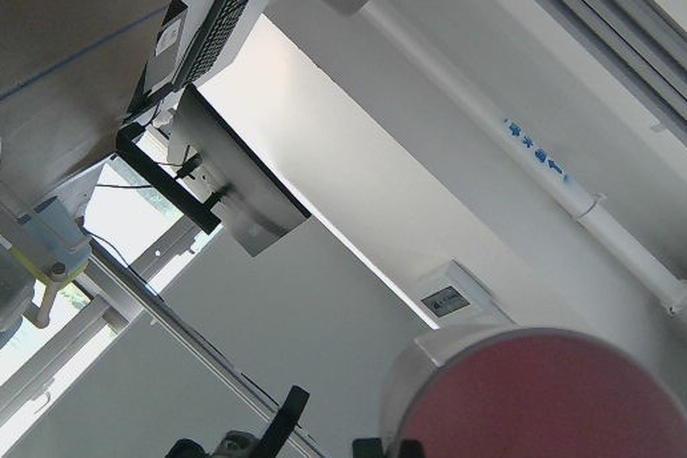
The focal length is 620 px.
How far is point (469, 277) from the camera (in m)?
2.708
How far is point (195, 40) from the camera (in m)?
1.389
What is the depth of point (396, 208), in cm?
271.6
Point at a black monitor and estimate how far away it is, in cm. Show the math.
Pixel: (257, 211)
Endpoints: (173, 119), (282, 236)
Apparent span = sqrt((282 - 173)^2 + (236 - 119)^2) = 160 px
Actual span: about 31.3 cm
Distance from the camera = focal length * actual span / apparent span = 620 * 31.3 / 160 = 121.3 cm
